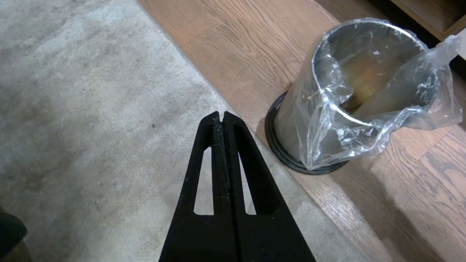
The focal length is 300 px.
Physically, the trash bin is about 0.396 metres in length.
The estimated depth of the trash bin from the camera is 0.593 metres.
